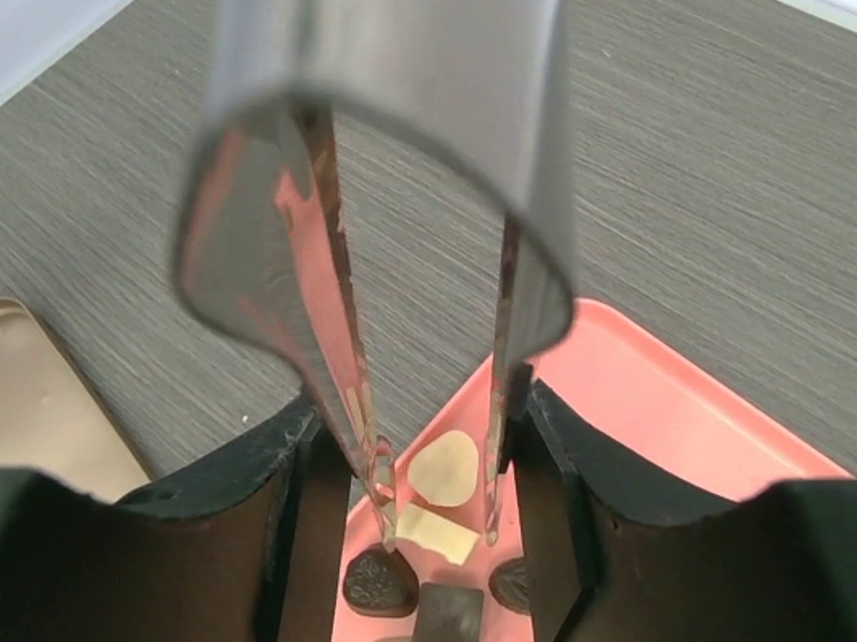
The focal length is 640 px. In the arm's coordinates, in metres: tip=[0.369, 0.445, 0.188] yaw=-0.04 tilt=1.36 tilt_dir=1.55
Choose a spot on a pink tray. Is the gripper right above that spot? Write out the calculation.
Pink tray: at (616, 375)
Going straight down, the gripper lands at: (466, 511)
Offset right in the image ≈ 0.075 m
Offset up in the image ≈ 0.064 m
Image right, in the arm's axes = (cos(yaw), sin(yaw)) = (cos(-0.04), sin(-0.04)) = (0.999, -0.040)
Image up, in the arm's axes = (-sin(yaw), cos(yaw)) = (0.040, 0.999)
Move = offset right * image right + offset up * image up = 0.075 * (0.999, -0.040) + 0.064 * (0.040, 0.999) = (0.077, 0.061) m
New position = tip + move = (0.369, 0.445) + (0.077, 0.061) = (0.446, 0.506) m
Distance to move = sqrt(0.077^2 + 0.061^2) = 0.098 m
Lined up (within 0.02 m)? 0.098 >= 0.02, so no
